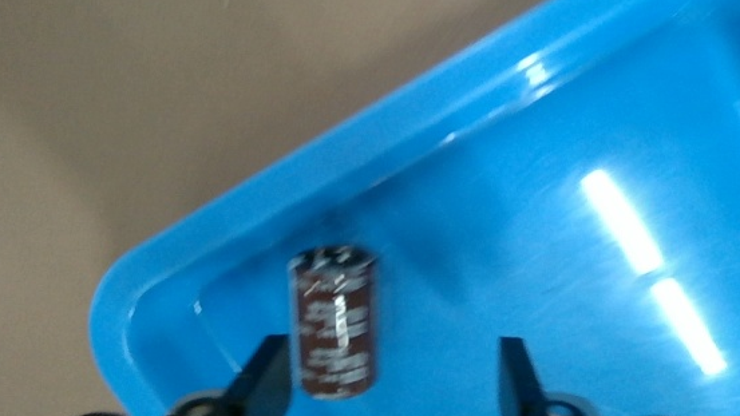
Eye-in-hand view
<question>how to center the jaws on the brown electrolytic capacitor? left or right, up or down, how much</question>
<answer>Left by 1.7 centimetres, then up by 1.9 centimetres.</answer>
